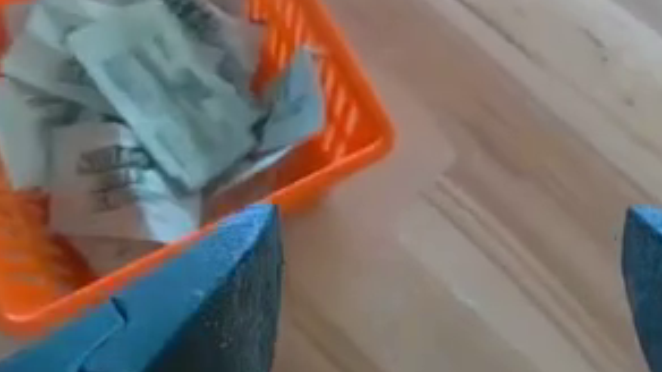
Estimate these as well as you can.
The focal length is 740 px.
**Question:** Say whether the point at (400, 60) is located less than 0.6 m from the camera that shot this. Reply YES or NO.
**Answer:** YES

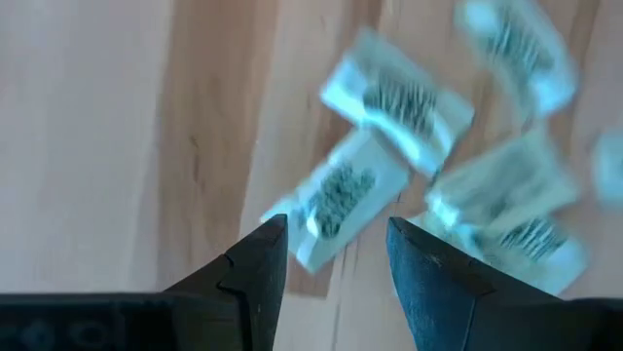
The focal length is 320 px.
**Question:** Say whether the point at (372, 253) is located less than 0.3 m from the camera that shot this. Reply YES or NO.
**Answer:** YES

